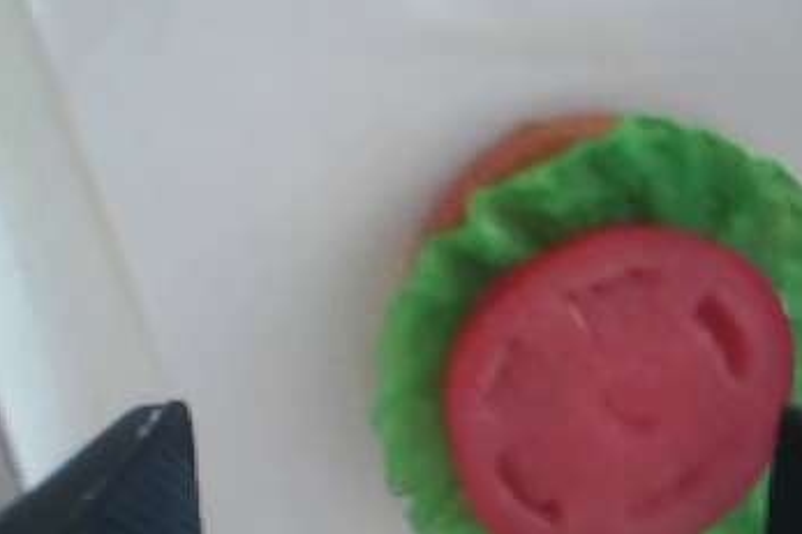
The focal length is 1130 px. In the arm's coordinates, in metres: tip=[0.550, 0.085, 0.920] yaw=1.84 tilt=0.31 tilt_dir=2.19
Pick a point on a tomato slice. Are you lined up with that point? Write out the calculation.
Tomato slice: pixel (622, 368)
Spot straight below the gripper: (298, 165)
Error right in the image: about 0.064 m
Error up in the image: about -0.044 m
Image right, in the arm's axes = (cos(yaw), sin(yaw)) = (cos(1.84), sin(1.84)) = (-0.266, 0.964)
Image up, in the arm's axes = (-sin(yaw), cos(yaw)) = (-0.964, -0.266)
Move = error right * image right + error up * image up = 0.064 * (-0.266, 0.964) + (-0.044) * (-0.964, -0.266) = (0.025, 0.073) m
Goal = tip + move = (0.550, 0.085) + (0.025, 0.073) = (0.575, 0.158) m
Distance to move = sqrt(0.025^2 + 0.073^2) = 0.077 m
Lined up (within 0.02 m)? 0.077 >= 0.02, so no
